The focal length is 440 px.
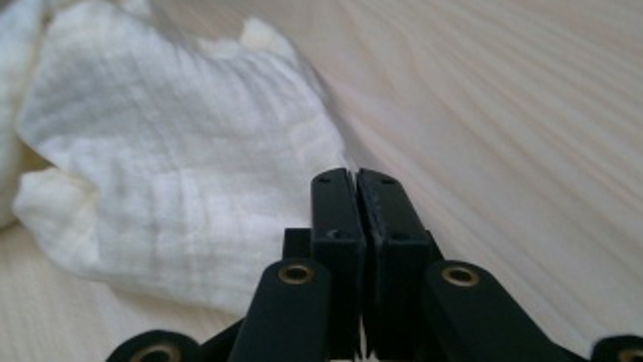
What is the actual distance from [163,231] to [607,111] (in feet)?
0.527

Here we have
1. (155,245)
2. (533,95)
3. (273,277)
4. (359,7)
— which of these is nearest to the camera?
(273,277)

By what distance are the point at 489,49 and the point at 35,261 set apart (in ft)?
0.649

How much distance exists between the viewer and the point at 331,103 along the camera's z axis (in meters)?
0.179

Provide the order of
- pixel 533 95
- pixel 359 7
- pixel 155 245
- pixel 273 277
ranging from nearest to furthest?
pixel 273 277 < pixel 155 245 < pixel 533 95 < pixel 359 7

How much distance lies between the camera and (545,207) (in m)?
0.146

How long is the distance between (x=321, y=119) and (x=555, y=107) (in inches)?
3.61

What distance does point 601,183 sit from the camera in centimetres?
14.8

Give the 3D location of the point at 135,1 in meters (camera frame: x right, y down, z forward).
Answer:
(-0.073, -0.071, 0.166)

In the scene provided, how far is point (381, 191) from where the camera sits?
0.313 ft

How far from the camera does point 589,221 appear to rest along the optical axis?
0.467 ft

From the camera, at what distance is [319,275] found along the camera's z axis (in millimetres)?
71

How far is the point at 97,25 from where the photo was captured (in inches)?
5.55

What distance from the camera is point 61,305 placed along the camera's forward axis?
146 millimetres

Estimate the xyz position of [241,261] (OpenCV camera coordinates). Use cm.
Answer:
(-2.2, 2.2, 11.8)

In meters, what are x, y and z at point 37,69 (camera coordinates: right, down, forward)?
(-0.096, -0.038, 0.142)

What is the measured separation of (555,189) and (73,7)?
0.577ft

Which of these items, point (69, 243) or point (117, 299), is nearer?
point (69, 243)

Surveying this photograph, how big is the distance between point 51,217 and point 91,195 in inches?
0.50

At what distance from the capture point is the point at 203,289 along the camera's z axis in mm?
120

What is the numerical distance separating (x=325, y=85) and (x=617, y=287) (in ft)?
0.406

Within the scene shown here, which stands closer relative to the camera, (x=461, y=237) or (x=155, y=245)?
(x=155, y=245)

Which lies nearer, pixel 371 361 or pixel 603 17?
pixel 371 361
